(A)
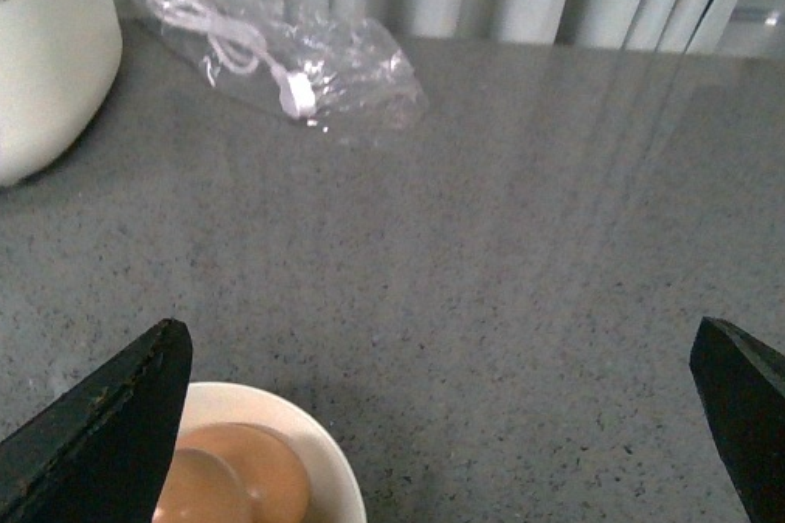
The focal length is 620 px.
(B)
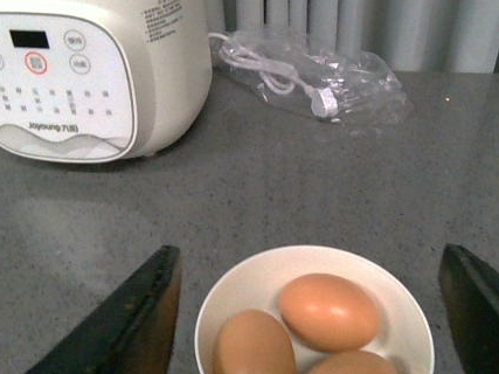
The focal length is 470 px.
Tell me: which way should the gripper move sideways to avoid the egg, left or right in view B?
left

